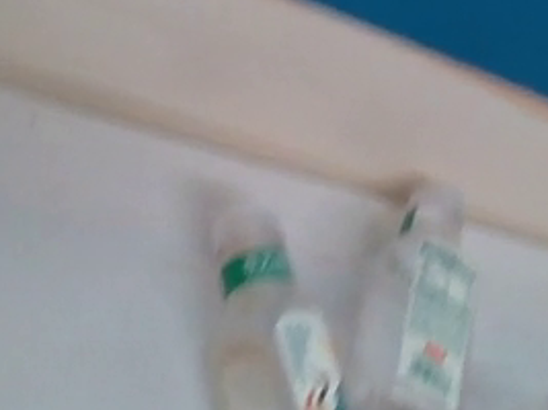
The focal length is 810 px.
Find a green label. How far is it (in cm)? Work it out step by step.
Pixel: (259, 265)
Opposite edges: (222, 277), (288, 261)
Size in the image = √((288 − 222)² + (277 − 261)²) = 68 px
True size ≈ 3.7 cm
Depth = focal length × true size / size in the image = 810 × 3.7 / 68 = 44.1 cm
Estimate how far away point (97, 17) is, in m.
0.460
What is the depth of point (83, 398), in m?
0.390
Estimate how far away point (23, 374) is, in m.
0.383
